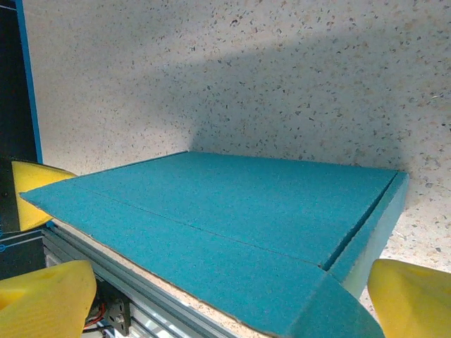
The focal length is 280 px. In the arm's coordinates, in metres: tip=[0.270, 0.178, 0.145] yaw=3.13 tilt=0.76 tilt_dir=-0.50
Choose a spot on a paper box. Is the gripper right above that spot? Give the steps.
Paper box: at (232, 219)
Going straight down, the gripper lands at: (230, 274)
Gap right in the picture ≈ -0.015 m
Gap up in the picture ≈ 0.012 m
Picture right, in the arm's axes = (cos(yaw), sin(yaw)) = (cos(3.13), sin(3.13)) = (-1.000, 0.012)
Picture up, in the arm's axes = (-sin(yaw), cos(yaw)) = (-0.012, -1.000)
Move = gap right × picture right + gap up × picture up = -0.015 × (-1.000, 0.012) + 0.012 × (-0.012, -1.000) = (0.015, -0.012) m
New position = tip + move = (0.270, 0.178) + (0.015, -0.012) = (0.285, 0.166) m
Distance to move = √(0.015² + (-0.012)²) = 0.019 m
Lined up (within 0.02 m)? 0.019 < 0.02, so yes
